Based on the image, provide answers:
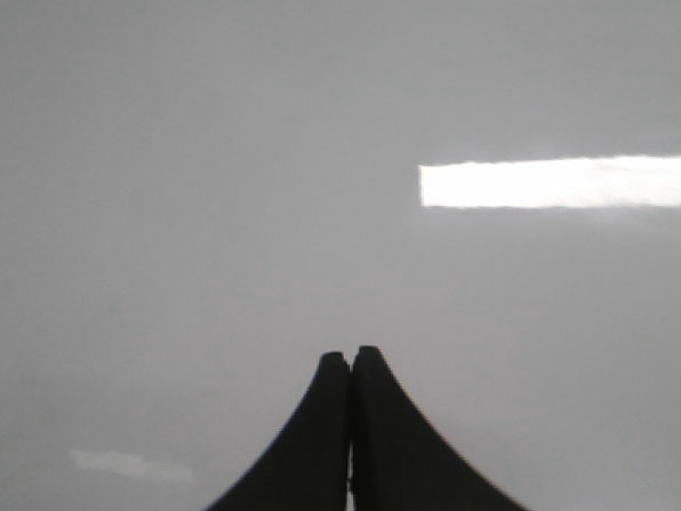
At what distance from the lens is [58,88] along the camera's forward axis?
41.6 cm

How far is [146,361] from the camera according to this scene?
308 millimetres

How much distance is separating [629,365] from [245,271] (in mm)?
194

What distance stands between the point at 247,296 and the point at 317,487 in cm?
24.1

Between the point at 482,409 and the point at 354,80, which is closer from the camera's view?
the point at 482,409

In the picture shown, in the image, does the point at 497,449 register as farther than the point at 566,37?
No

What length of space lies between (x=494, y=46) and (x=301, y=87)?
0.388ft

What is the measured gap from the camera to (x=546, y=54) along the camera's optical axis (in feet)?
1.00

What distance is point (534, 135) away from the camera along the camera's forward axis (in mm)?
291

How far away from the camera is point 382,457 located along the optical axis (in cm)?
7.6

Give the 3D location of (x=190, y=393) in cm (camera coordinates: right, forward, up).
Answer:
(-7.7, 29.3, -7.1)

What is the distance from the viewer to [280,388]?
281 millimetres

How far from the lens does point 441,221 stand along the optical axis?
0.29 meters

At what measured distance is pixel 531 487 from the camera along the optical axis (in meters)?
0.24

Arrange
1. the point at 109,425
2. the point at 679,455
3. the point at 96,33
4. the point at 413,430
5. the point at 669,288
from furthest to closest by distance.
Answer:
the point at 96,33
the point at 109,425
the point at 669,288
the point at 679,455
the point at 413,430

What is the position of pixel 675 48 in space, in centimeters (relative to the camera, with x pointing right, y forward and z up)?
(17.4, 28.7, 10.7)

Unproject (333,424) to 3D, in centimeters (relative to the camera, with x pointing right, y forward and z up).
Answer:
(-0.1, 8.5, -2.5)

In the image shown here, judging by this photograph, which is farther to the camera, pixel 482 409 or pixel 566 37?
pixel 566 37

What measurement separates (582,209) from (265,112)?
7.68 inches

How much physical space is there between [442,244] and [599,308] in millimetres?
78

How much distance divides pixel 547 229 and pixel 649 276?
0.158 feet

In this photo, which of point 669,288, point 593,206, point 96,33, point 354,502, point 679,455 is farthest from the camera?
point 96,33

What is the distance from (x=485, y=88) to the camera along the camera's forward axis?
30.9 centimetres
